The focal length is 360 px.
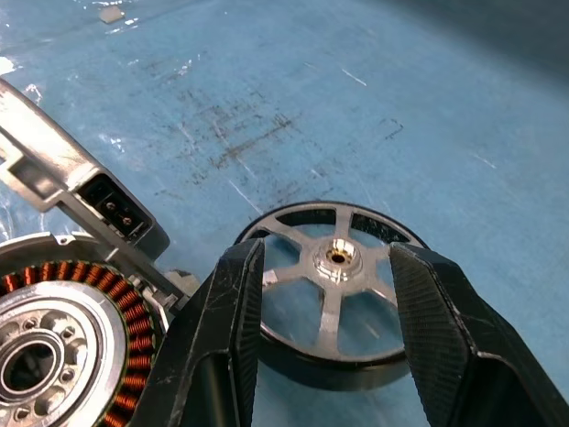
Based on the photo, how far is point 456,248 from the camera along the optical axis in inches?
6.98

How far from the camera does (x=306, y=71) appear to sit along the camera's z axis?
258 millimetres

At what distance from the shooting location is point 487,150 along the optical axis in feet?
0.717

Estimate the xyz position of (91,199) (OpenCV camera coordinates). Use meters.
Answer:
(-0.055, -0.004, 0.101)

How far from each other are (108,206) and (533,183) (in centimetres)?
21.8

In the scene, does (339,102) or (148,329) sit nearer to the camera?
(148,329)

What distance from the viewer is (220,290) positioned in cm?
7.5

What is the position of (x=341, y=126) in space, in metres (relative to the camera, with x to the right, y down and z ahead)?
(0.035, -0.054, 0.225)

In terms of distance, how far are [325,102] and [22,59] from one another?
0.223 m

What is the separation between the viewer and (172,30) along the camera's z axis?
0.290 m

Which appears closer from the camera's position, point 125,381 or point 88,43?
point 125,381

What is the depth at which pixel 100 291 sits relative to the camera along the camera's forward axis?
5.32 inches

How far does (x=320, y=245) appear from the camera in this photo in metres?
0.161

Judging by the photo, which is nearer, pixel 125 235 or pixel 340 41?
pixel 125 235

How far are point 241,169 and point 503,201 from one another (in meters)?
0.145

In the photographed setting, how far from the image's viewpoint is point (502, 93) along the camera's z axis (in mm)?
251

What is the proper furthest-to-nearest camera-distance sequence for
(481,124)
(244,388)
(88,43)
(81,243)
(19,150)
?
(88,43)
(481,124)
(81,243)
(19,150)
(244,388)

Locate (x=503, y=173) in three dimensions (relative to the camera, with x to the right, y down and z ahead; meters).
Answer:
(0.127, -0.023, 0.208)

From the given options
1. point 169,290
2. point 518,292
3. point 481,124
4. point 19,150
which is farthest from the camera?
point 481,124

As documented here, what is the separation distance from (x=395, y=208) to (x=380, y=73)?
0.120m

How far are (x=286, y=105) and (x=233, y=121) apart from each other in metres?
0.037

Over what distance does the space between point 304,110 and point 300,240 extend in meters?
0.105

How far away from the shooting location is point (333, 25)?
300mm
